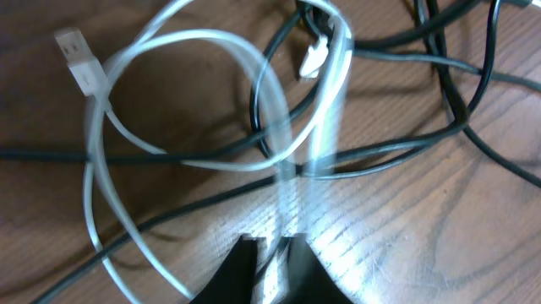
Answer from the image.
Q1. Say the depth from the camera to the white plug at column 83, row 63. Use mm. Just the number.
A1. 128

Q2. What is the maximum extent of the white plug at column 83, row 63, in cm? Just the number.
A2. 3.2

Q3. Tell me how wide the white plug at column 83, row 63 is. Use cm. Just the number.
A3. 1.2

